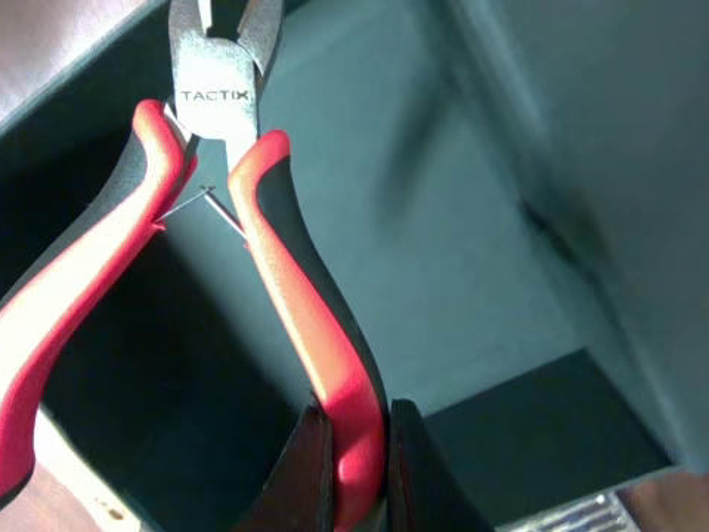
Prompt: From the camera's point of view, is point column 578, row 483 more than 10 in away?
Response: no

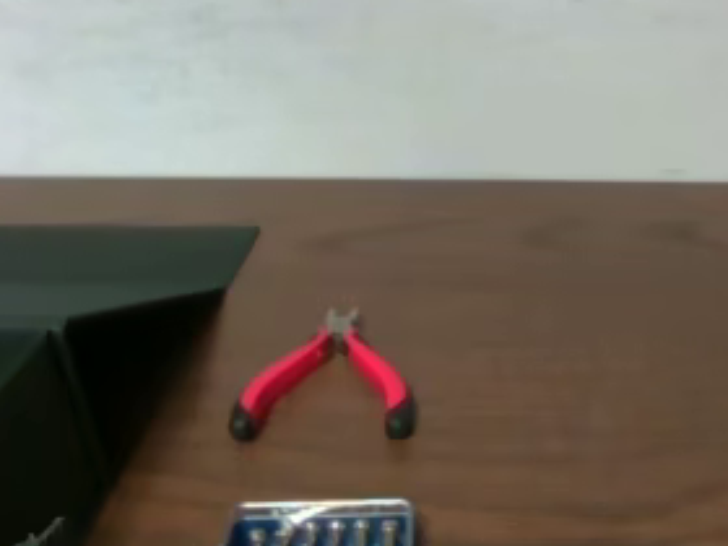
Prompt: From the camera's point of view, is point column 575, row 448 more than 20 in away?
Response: no

